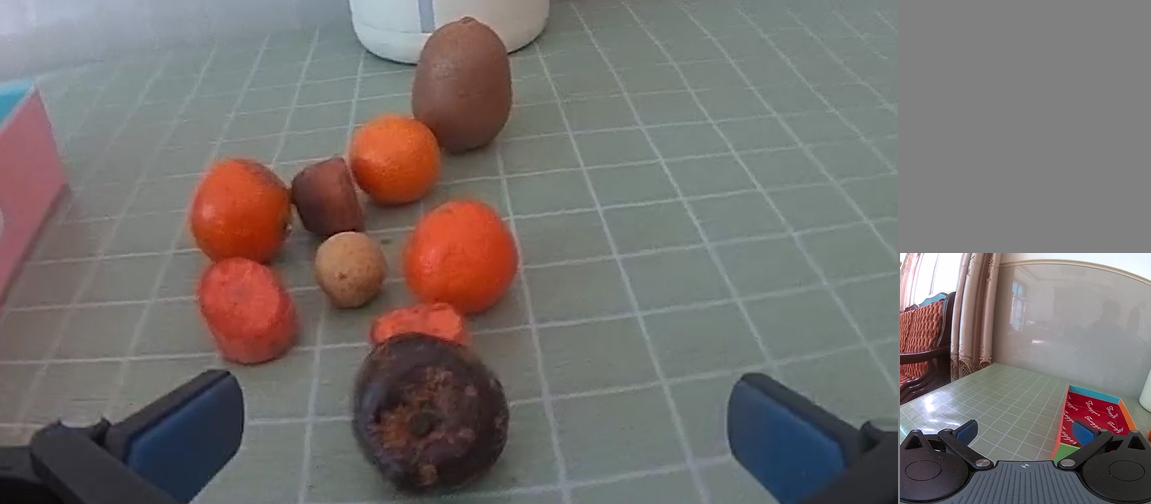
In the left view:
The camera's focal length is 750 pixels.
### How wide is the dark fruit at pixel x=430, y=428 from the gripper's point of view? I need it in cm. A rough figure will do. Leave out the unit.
4

